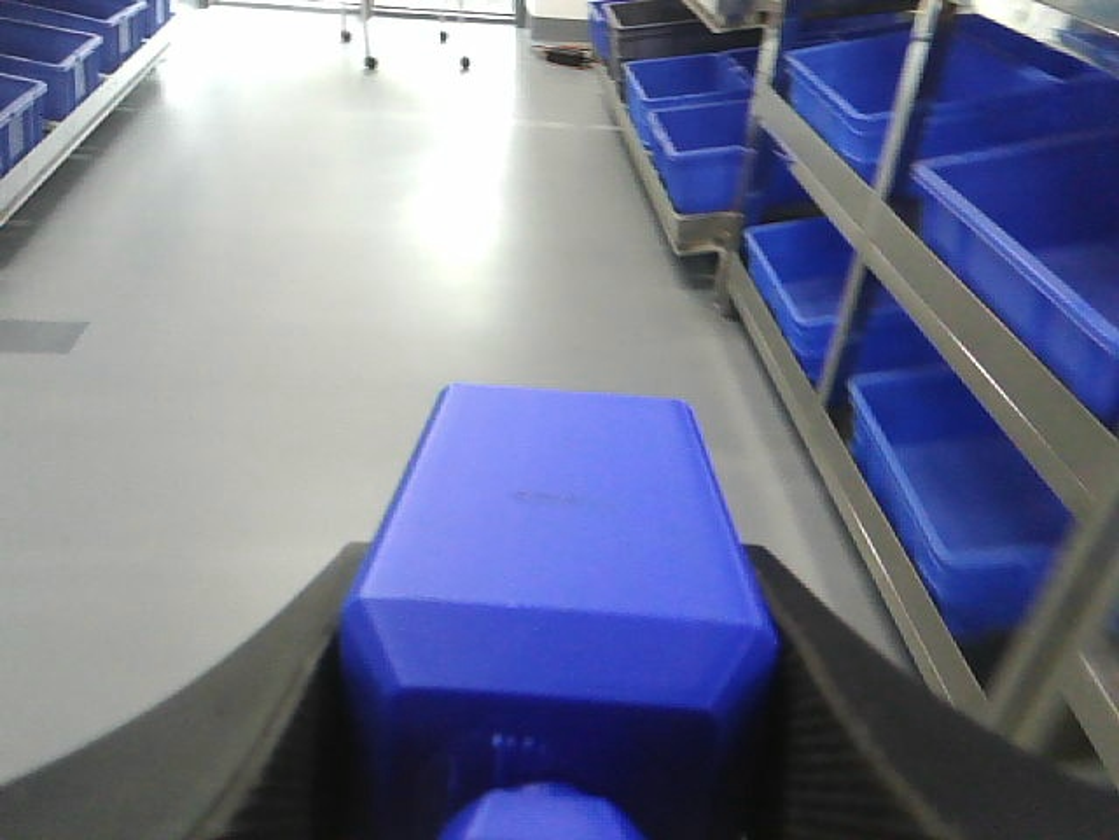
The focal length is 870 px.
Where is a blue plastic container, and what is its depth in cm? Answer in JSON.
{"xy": [556, 620], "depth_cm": 9.2}
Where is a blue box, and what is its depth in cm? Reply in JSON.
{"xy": [114, 30], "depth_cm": 283.2}
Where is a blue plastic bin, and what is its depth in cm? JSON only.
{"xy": [981, 524], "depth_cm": 133.9}
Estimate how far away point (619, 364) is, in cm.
202.6
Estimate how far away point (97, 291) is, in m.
2.155
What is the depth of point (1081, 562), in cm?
89.3
